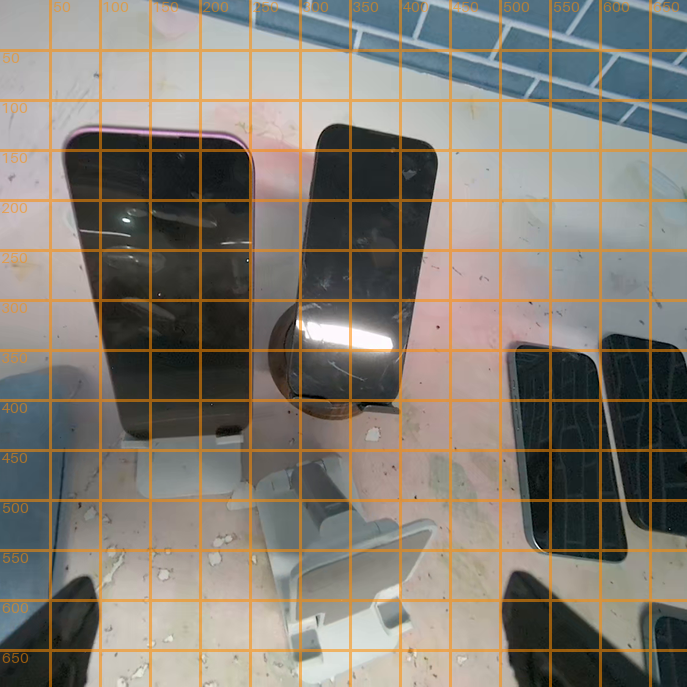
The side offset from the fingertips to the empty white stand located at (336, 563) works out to 0.017 m right.
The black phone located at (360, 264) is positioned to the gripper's right.
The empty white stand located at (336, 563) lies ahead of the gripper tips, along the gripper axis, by 0.051 m.
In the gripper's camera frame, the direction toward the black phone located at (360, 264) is up.
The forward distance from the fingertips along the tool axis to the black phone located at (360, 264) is 0.177 m.
